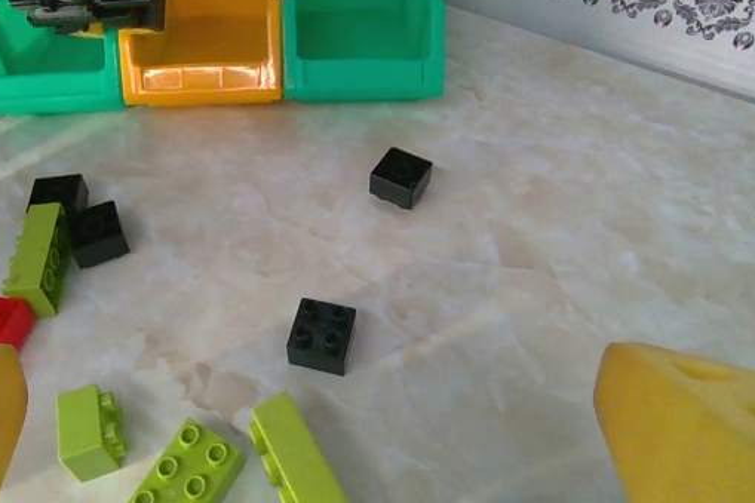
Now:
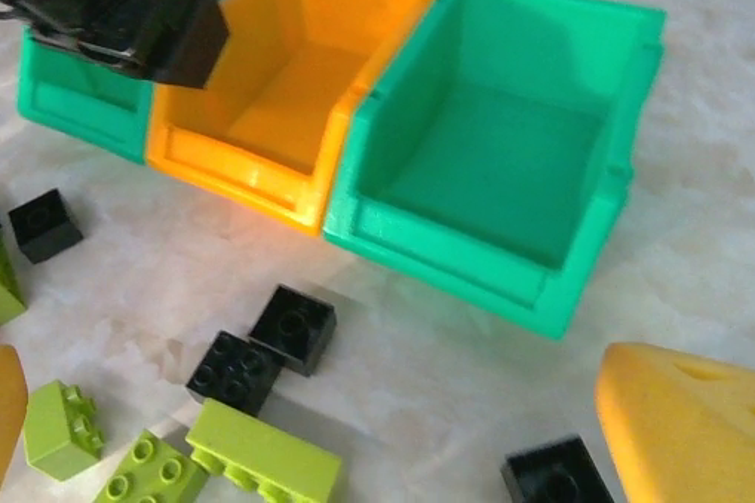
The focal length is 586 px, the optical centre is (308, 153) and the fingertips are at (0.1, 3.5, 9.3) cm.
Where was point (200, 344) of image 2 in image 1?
[228, 373]
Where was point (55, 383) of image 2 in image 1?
[92, 387]
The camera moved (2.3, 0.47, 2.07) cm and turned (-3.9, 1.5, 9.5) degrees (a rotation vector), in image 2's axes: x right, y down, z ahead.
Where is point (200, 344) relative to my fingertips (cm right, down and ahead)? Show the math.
Match in image 1: (228, 373)
Lens distortion: small
Without the rotation = (228, 373) rotated by (3.9, -1.5, -9.5) degrees = (248, 340)
Disparity in x = 248 - 200 = 48 px
Pixels from centre = 248 - 308 = -60 px
Depth = (focal length * move right - pixels from centre * move ahead) / disparity = (586 * 2.3 - (-60) * 2.07) / 48 = (1347.8 - (-124.2)) / 48 = 1472 / 48 = 30.7 cm
Right of the camera = (x - centre x) * depth / focal length = (200 - 308) * 30.7 / 586 = -5.7 cm
Down from the camera = (y - centre y) * depth / focal length = (344 - 153) * 30.7 / 586 = 10.0 cm
Offset = (right, down, depth) - fingertips = (-5.7, 10.0, 30.7) - (0.1, 3.5, 9.3) = (-5.8, 6.5, 21.4) cm
Would the fingertips close on that exact spot? no
